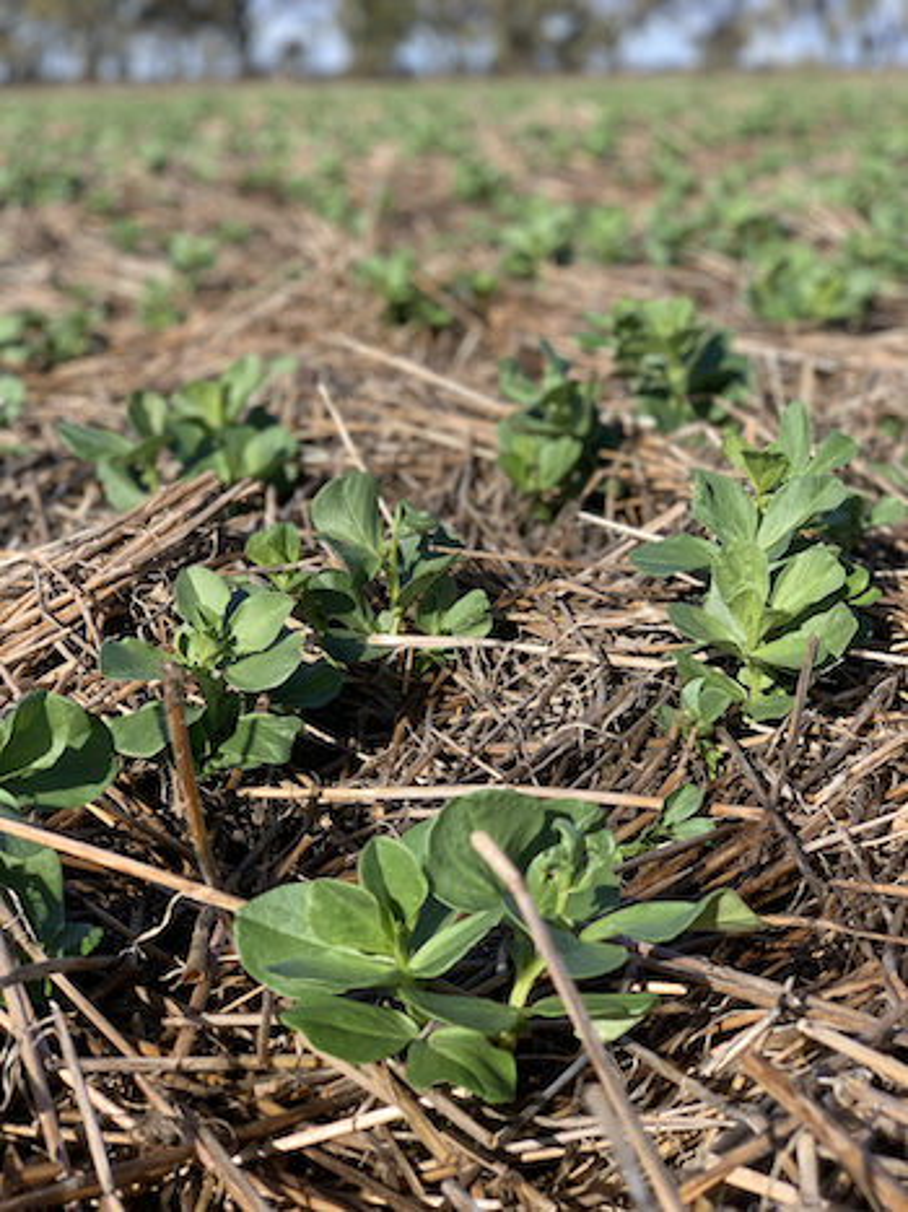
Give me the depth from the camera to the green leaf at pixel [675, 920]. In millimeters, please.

I'd estimate 498 millimetres.

